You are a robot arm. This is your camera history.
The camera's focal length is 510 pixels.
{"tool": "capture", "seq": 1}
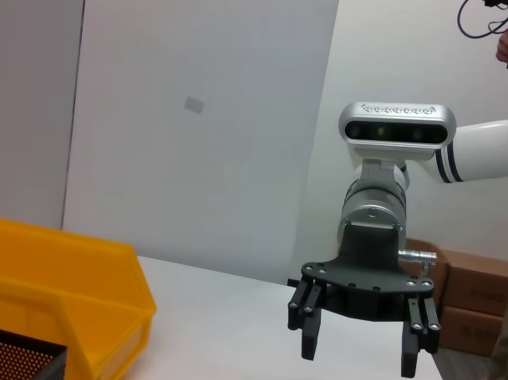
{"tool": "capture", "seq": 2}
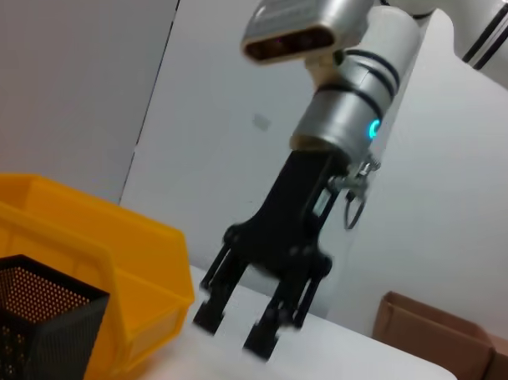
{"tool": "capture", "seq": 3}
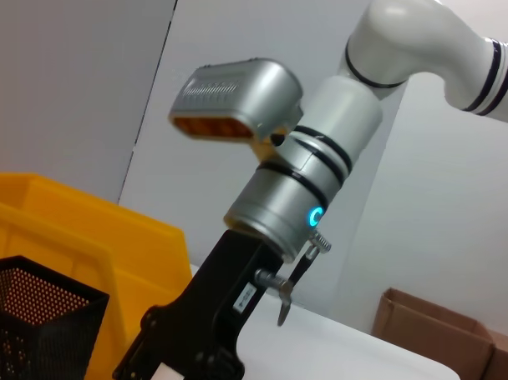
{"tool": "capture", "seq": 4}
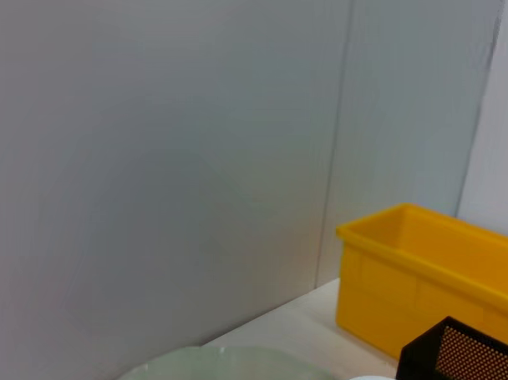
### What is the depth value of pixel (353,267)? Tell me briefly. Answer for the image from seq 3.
Pixel (353,267) sits 267.9 centimetres from the camera.

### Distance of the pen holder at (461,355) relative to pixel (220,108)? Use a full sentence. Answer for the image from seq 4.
The actual distance between pixel (220,108) and the pen holder at (461,355) is close to 28.1 centimetres.

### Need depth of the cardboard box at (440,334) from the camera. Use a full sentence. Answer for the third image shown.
Along the camera's viewing axis, the cardboard box at (440,334) is 239.3 centimetres out.

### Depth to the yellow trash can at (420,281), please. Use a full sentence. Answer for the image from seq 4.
The camera is separated from the yellow trash can at (420,281) by 47.6 centimetres.

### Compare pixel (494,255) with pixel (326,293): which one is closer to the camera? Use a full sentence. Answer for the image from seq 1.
Checking pixel (494,255) against pixel (326,293), the one with less depth is pixel (326,293).

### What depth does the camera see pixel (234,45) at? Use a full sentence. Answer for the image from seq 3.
By my estimate, pixel (234,45) is 84.1 centimetres from the camera.

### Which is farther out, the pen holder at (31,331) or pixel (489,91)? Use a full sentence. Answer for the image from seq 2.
Of the pen holder at (31,331) and pixel (489,91), the one farther from the camera is pixel (489,91).

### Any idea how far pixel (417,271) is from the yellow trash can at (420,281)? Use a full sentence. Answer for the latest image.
Pixel (417,271) and the yellow trash can at (420,281) are 1.0 centimetres apart.

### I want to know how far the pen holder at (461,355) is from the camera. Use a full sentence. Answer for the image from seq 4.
From where the picture was taken, the pen holder at (461,355) is about 39.9 centimetres away.

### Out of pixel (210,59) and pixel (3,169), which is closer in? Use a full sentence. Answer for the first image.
Of pixel (210,59) and pixel (3,169), the lower depth value goes to pixel (3,169).

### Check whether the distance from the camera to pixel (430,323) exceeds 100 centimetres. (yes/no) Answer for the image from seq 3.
Yes

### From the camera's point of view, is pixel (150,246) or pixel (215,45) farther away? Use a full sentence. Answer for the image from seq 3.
Between pixel (215,45) and pixel (150,246), the object deeper in the scene is pixel (215,45).

